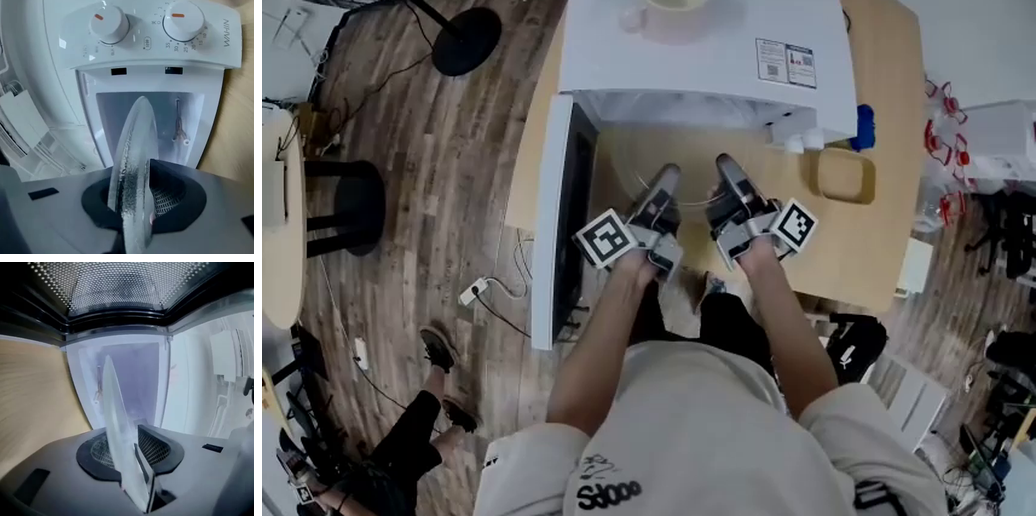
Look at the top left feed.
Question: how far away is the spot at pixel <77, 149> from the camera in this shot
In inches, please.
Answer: Its depth is about 99.7 in.

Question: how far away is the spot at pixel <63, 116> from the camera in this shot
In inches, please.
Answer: Its depth is about 66.7 in.

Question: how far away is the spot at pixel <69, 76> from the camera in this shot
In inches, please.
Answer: Its depth is about 42.2 in.

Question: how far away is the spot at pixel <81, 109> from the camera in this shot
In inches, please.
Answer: Its depth is about 56.1 in.

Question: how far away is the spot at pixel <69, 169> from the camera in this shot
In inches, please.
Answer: Its depth is about 103.7 in.

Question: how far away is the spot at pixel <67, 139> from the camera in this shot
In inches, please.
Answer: Its depth is about 89.4 in.

